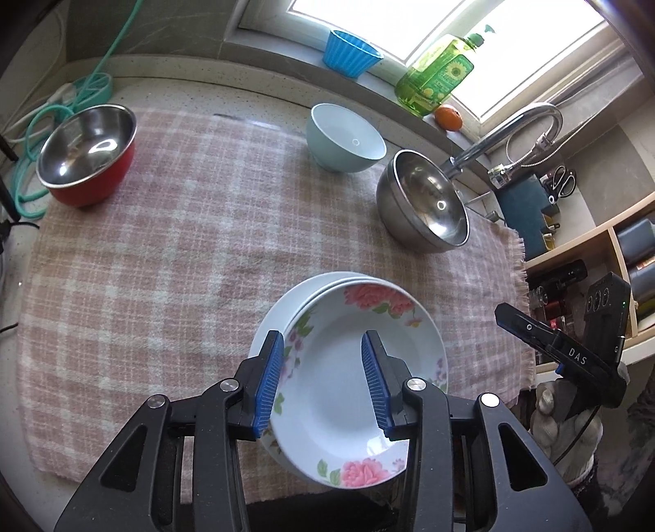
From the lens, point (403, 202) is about 254 mm away.
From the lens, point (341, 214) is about 296 mm away.
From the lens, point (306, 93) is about 374 mm away.
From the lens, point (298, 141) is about 314 mm away.
